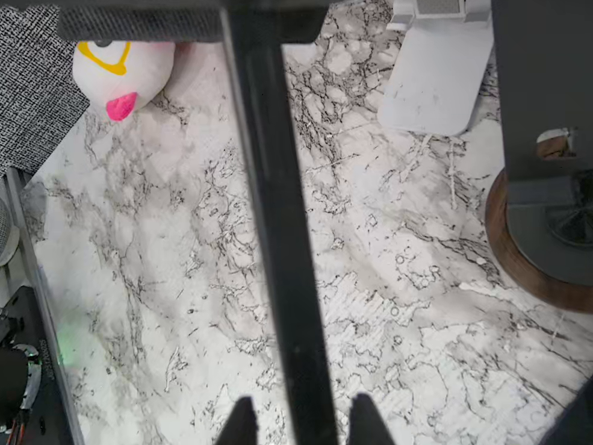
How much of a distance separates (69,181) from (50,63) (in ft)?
0.566

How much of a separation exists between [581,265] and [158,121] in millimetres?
397

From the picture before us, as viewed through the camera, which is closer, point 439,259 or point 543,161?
point 543,161

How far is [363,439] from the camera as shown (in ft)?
0.264

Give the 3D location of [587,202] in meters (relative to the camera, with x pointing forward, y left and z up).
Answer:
(0.209, -0.152, 0.011)

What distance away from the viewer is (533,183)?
179 mm

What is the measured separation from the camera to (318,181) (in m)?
0.313

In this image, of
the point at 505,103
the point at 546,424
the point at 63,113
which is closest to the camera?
the point at 505,103

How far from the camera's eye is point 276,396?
0.916 feet

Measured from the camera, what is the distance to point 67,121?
0.588 metres

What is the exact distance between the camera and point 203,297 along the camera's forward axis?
33.5 centimetres

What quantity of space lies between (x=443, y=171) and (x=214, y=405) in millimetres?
222

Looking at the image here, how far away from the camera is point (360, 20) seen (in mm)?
341

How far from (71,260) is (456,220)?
0.388 metres

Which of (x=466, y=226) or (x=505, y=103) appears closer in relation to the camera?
(x=505, y=103)

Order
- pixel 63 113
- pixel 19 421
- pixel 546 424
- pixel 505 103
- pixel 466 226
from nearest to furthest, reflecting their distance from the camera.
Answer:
pixel 505 103
pixel 546 424
pixel 466 226
pixel 19 421
pixel 63 113

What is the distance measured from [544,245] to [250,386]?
20.4cm

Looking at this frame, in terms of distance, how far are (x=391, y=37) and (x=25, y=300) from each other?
439mm

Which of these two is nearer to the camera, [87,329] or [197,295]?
[197,295]

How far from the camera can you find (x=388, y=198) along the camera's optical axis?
0.281 metres

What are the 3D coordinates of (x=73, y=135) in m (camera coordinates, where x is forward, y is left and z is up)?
(0.521, 0.290, 0.108)

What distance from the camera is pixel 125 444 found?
1.079ft

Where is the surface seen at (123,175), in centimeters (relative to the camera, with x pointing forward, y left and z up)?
(43.9, 18.8, 5.0)
